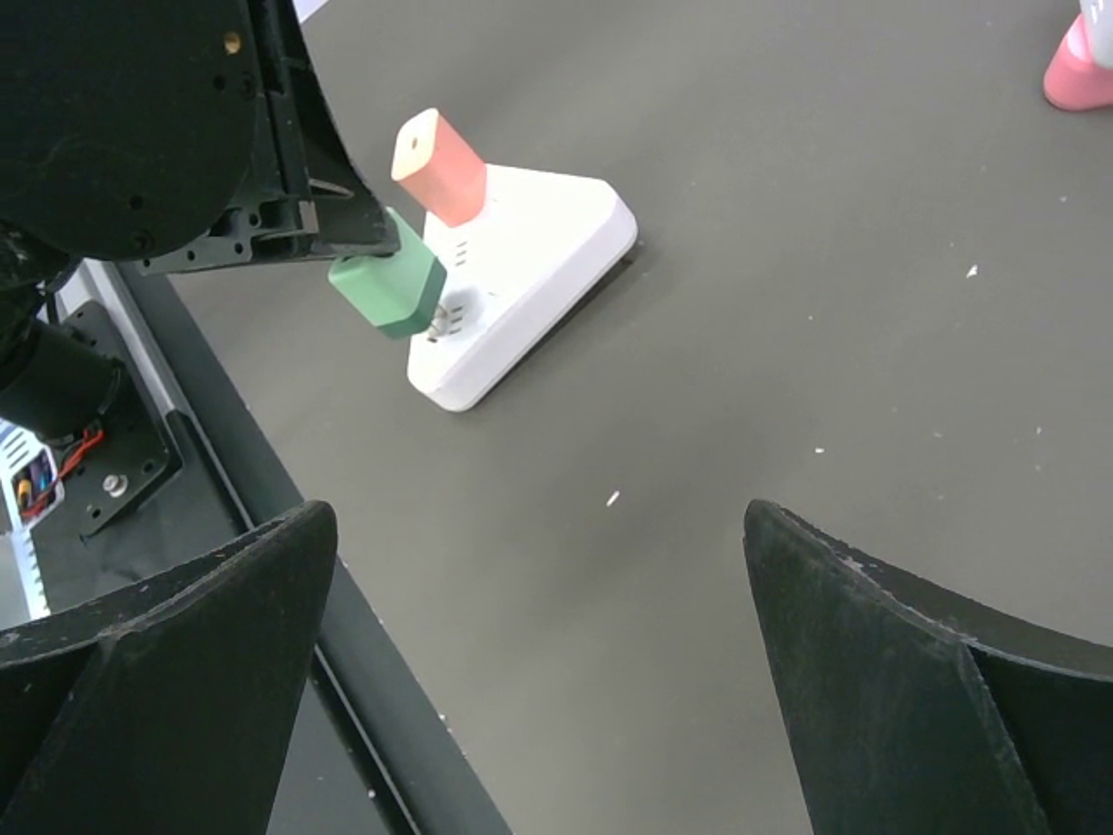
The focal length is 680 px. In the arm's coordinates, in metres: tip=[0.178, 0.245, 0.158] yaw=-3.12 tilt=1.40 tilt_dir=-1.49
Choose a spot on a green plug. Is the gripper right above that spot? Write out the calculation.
Green plug: pixel (395, 291)
Going straight down, the gripper lands at: (662, 648)
Gap right in the picture ~ -0.089 m
Gap up in the picture ~ 0.138 m
Picture right, in the arm's axes = (cos(yaw), sin(yaw)) = (cos(-3.12), sin(-3.12)) = (-1.000, -0.022)
Picture up, in the arm's axes = (-sin(yaw), cos(yaw)) = (0.022, -1.000)
Move = gap right * picture right + gap up * picture up = -0.089 * (-1.000, -0.022) + 0.138 * (0.022, -1.000) = (0.092, -0.136) m
Goal = tip + move = (0.178, 0.245) + (0.092, -0.136) = (0.270, 0.109) m
Length of the move = sqrt(0.092**2 + (-0.136)**2) = 0.164 m
Lined up (within 0.02 m)? 0.164 >= 0.02, so no
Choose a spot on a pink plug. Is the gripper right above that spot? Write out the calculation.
Pink plug: pixel (1075, 82)
Going straight down, the gripper lands at: (662, 648)
Gap right in the picture ~ 0.209 m
Gap up in the picture ~ 0.224 m
Picture right, in the arm's axes = (cos(yaw), sin(yaw)) = (cos(-3.12), sin(-3.12)) = (-1.000, -0.022)
Picture up, in the arm's axes = (-sin(yaw), cos(yaw)) = (0.022, -1.000)
Move = gap right * picture right + gap up * picture up = 0.209 * (-1.000, -0.022) + 0.224 * (0.022, -1.000) = (-0.204, -0.229) m
Goal = tip + move = (0.178, 0.245) + (-0.204, -0.229) = (-0.026, 0.016) m
Length of the move = sqrt((-0.204)**2 + (-0.229)**2) = 0.307 m
Lined up (within 0.02 m)? 0.307 >= 0.02, so no
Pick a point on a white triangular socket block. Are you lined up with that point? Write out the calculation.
White triangular socket block: pixel (546, 235)
Going straight down, the gripper lands at: (662, 648)
Gap right in the picture ~ -0.031 m
Gap up in the picture ~ 0.183 m
Picture right, in the arm's axes = (cos(yaw), sin(yaw)) = (cos(-3.12), sin(-3.12)) = (-1.000, -0.022)
Picture up, in the arm's axes = (-sin(yaw), cos(yaw)) = (0.022, -1.000)
Move = gap right * picture right + gap up * picture up = -0.031 * (-1.000, -0.022) + 0.183 * (0.022, -1.000) = (0.035, -0.182) m
Goal = tip + move = (0.178, 0.245) + (0.035, -0.182) = (0.213, 0.063) m
Length of the move = sqrt(0.035**2 + (-0.182)**2) = 0.185 m
Lined up (within 0.02 m)? 0.185 >= 0.02, so no
